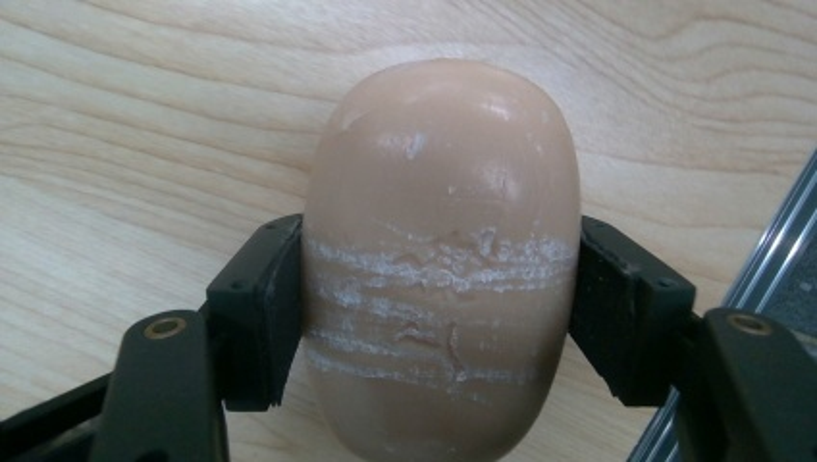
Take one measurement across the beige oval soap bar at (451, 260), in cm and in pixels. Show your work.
Actual size ≈ 5.5 cm
Edges: (305, 260), (575, 260)
Apparent size = 575 − 305 = 270 px
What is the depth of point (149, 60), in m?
0.107
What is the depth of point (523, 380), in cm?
8.3
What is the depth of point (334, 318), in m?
0.084
